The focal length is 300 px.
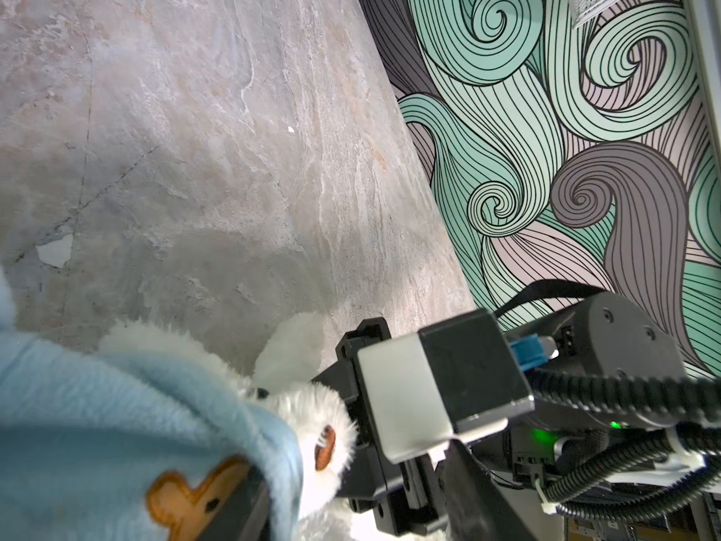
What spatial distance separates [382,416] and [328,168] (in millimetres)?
348

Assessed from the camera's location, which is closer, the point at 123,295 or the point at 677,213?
the point at 123,295

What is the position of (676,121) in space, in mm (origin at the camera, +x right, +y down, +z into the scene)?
(485, -213, 473)

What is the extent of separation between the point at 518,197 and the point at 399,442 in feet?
2.108

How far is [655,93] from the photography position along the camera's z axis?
47.3 cm

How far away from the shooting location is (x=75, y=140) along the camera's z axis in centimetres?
20.4

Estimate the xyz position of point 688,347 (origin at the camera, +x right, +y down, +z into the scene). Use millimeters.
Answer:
(607, 133, 559)

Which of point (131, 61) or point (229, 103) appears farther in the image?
point (229, 103)

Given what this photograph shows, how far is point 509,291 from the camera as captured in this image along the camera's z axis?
69.3 centimetres

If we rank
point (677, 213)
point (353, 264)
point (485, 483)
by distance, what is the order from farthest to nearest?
point (677, 213) > point (353, 264) > point (485, 483)

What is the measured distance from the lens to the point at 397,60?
2.104 ft

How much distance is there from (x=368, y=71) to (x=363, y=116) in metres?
0.104

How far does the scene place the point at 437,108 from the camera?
0.636m

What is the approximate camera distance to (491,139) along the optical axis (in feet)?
1.991

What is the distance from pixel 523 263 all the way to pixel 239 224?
600 mm

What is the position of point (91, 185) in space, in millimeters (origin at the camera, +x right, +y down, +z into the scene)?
(-181, -53, 204)

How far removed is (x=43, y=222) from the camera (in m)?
0.182

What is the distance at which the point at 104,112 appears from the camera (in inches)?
8.67

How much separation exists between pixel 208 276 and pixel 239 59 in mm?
227

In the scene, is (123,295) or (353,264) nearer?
(123,295)

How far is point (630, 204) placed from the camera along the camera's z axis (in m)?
0.533

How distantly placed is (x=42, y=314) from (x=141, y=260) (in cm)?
5.8

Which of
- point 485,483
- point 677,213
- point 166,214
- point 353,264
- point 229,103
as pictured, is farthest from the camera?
point 677,213
